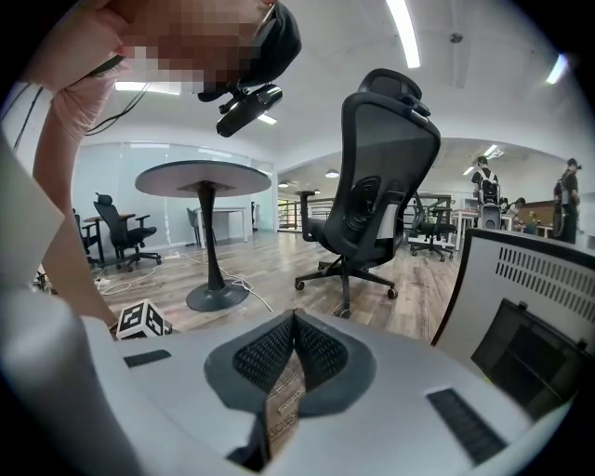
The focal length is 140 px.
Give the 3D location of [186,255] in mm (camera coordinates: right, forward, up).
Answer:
(-1685, 1801, -202)

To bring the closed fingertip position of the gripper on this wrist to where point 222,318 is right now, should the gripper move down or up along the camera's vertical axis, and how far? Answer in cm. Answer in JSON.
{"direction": "down", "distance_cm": 33.8}

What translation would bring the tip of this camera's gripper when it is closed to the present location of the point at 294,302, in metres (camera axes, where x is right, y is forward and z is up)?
(-0.012, 0.679, -0.304)

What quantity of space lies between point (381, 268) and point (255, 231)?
4.197m

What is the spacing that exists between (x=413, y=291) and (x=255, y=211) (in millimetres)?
4720

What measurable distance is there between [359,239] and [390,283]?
433mm

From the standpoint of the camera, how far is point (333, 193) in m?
5.439

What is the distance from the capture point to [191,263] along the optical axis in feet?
4.713

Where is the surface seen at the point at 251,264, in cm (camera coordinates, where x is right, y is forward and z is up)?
(-49.3, 145.2, -24.3)

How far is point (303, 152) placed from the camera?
3581 millimetres

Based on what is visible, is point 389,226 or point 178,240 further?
point 178,240

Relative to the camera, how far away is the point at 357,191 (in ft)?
1.714

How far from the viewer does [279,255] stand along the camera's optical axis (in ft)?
5.957

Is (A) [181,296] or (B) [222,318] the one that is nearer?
(B) [222,318]

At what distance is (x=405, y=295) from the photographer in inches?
29.45

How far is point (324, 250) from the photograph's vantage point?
202.5cm

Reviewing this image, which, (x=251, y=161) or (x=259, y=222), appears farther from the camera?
(x=259, y=222)

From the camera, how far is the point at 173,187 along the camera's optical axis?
57.5cm

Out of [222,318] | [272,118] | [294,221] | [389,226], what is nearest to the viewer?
[389,226]

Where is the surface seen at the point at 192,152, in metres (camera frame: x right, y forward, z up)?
(-2.417, 2.467, 2.081)

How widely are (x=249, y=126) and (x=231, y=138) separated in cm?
77.9

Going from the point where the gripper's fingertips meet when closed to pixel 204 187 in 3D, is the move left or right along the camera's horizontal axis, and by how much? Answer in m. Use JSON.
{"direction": "left", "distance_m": 0.518}

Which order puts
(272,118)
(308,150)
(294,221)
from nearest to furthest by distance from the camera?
(272,118), (308,150), (294,221)

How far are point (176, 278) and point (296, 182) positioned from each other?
18.389 ft

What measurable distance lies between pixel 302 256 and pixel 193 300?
1260mm

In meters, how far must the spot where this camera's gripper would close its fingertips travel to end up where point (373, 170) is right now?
0.567

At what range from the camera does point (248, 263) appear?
149.0 cm
